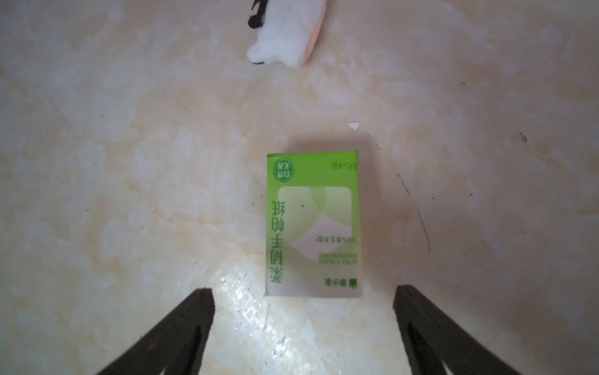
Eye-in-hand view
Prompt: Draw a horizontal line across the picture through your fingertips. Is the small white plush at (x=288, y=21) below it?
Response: No.

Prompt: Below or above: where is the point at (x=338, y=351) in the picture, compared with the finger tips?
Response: Below.

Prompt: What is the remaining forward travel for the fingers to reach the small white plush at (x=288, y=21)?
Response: Approximately 9.3 centimetres.

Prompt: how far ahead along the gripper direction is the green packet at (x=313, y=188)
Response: Approximately 3.8 centimetres.

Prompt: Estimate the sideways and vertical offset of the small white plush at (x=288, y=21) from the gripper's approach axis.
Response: Left 0.8 centimetres, up 11.4 centimetres.

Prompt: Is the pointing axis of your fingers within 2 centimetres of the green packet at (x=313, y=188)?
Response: No.

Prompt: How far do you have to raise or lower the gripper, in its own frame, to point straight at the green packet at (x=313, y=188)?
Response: Up 3.6 centimetres.

